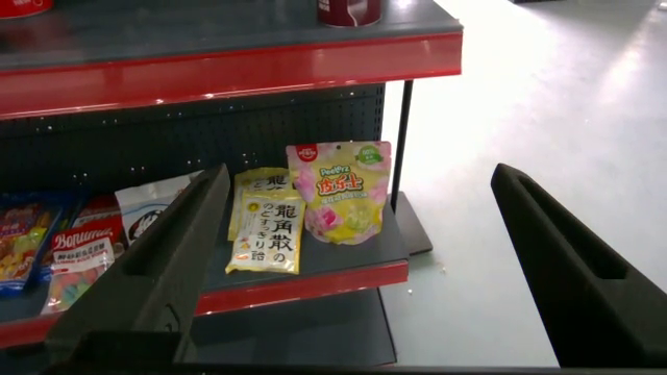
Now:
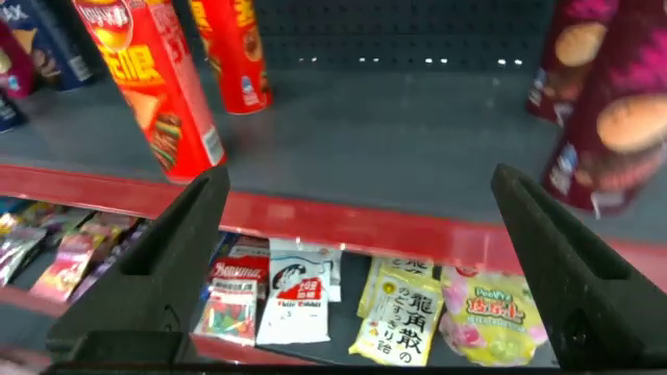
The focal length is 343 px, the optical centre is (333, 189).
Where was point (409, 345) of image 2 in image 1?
[280, 246]
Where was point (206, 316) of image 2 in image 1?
[55, 292]
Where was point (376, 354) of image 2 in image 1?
[252, 264]
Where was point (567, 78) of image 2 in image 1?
out of view
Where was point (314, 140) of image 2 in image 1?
[106, 24]
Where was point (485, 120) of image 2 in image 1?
out of view
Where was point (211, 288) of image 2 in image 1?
[54, 263]
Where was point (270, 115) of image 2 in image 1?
[52, 15]
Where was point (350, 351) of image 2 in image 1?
[227, 270]
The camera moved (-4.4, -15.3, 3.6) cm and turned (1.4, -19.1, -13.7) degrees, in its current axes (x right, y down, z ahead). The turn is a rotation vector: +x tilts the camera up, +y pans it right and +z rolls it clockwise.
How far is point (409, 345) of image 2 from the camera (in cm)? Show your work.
Same point in image 1: (280, 246)
Lens distortion: small
Without the rotation = (280, 246) rotated by (-1.4, 19.1, 13.7) degrees = (381, 254)
Shift in y = 254 - 345 = -91 px
Pixels from centre = 254 - 189 = 65 px
Depth = (focal length · move down - pixels from centre · move ahead) / shift = (343 · (-15.3) - 65 · 3.6) / (-91) = (-5247.9 - 234) / (-91) = -5481.9 / (-91) = 60.2 cm
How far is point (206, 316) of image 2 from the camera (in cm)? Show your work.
Same point in image 1: (55, 292)
Lens distortion: small
Without the rotation = (55, 292) rotated by (-1.4, 19.1, 13.7) degrees = (194, 237)
Shift in y = 237 - 316 = -79 px
Pixels from centre = 237 - 189 = 48 px
Depth = (focal length · move down - pixels from centre · move ahead) / shift = (343 · (-15.3) - 48 · 3.6) / (-79) = (-5247.9 - 172.8) / (-79) = -5420.7 / (-79) = 68.6 cm
